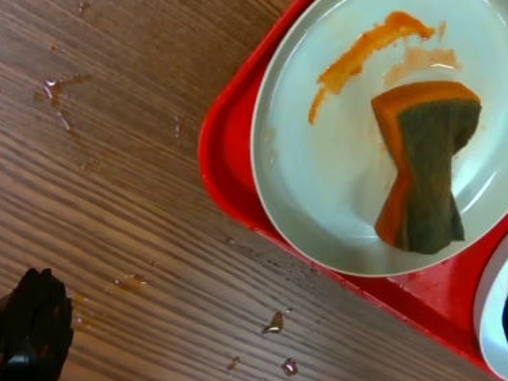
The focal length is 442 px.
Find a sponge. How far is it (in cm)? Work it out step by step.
Pixel: (428, 164)
Edges: (425, 83), (431, 253)
Size in the image = √((431 - 425)² + (253 - 83)²) = 170 px
Actual size ≈ 9.4 cm
Depth = focal length × actual size / size in the image = 442 × 9.4 / 170 = 24.4 cm
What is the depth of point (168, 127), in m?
0.226
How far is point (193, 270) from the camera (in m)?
0.259
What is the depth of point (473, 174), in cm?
28.2
